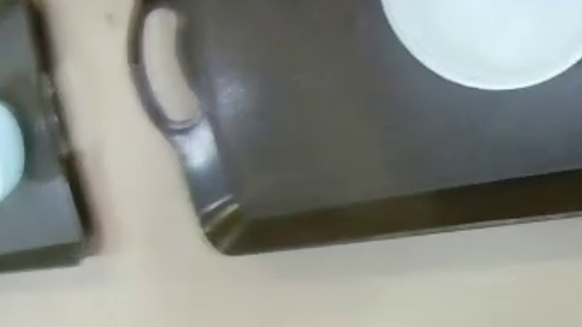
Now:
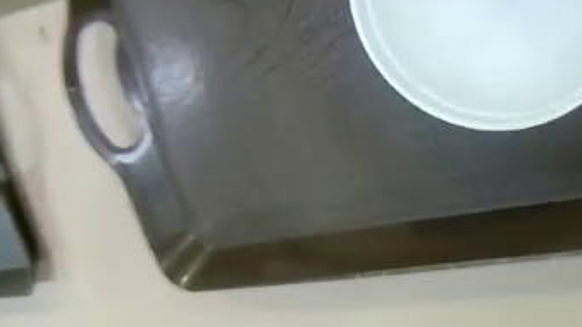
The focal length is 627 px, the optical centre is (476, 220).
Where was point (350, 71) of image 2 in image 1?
[383, 50]
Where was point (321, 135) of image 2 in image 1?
[356, 109]
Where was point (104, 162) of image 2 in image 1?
[160, 135]
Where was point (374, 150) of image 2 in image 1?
[402, 123]
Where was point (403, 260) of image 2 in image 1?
[424, 225]
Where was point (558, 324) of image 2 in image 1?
[564, 290]
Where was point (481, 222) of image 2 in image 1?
[494, 190]
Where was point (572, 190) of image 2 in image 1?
[576, 158]
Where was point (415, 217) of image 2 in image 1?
[437, 186]
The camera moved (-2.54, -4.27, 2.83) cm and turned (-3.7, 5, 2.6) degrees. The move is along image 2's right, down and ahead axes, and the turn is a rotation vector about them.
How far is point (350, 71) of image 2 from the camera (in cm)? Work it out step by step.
Same point in image 1: (383, 50)
Lens distortion: small
With the camera's turn undone = (383, 50) rotated by (3.7, -5, -2.6) degrees = (315, 8)
Parallax in y = 8 - 71 = -63 px
Pixels from centre = 8 - 220 = -212 px
Depth = (focal length * move down - pixels from centre * move ahead) / parallax = (627 * (-4.27) - (-212) * 2.83) / (-63) = (-2677.29 - (-599.96)) / (-63) = -2077.33 / (-63) = 33.0 cm
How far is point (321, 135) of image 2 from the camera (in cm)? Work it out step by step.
Same point in image 1: (356, 109)
Lens distortion: small
With the camera's turn undone = (356, 109) rotated by (3.7, -5, -2.6) degrees = (290, 71)
Parallax in y = 71 - 135 = -64 px
Pixels from centre = 71 - 220 = -149 px
Depth = (focal length * move down - pixels from centre * move ahead) / parallax = (627 * (-4.27) - (-149) * 2.83) / (-64) = (-2677.29 - (-421.67)) / (-64) = -2255.62 / (-64) = 35.2 cm
